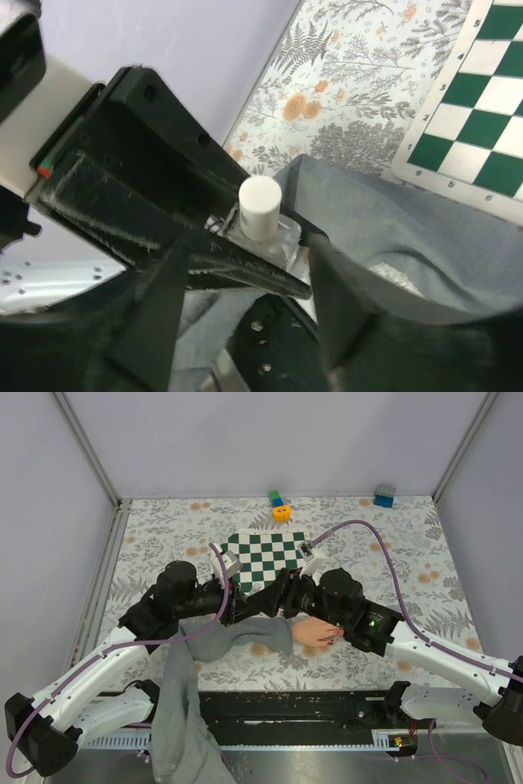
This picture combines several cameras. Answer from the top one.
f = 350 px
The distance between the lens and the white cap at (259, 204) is 127 mm.
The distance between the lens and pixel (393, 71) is 457 mm.
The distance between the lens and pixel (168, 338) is 119 mm.
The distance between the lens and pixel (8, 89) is 117 mm.
